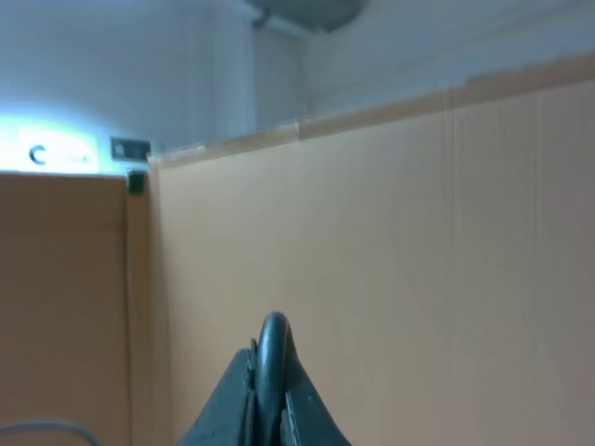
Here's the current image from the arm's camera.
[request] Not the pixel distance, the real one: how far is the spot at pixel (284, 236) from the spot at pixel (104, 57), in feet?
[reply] The spot at pixel (284, 236) and the spot at pixel (104, 57) sit about 6.9 ft from each other.
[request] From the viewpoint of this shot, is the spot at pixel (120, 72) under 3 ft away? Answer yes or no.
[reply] no
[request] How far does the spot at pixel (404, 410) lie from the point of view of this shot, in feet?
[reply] The spot at pixel (404, 410) lies at roughly 1.9 ft from the camera.
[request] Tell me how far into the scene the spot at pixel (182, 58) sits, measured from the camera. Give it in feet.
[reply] The spot at pixel (182, 58) appears at a camera distance of 8.5 ft.
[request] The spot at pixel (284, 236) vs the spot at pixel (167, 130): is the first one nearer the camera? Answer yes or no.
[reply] yes
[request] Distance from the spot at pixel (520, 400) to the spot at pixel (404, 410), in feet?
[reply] A string stretched from the spot at pixel (404, 410) to the spot at pixel (520, 400) would measure 0.5 ft.
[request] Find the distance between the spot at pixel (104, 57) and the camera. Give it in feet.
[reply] In this image, the depth of the spot at pixel (104, 57) is roughly 7.4 ft.
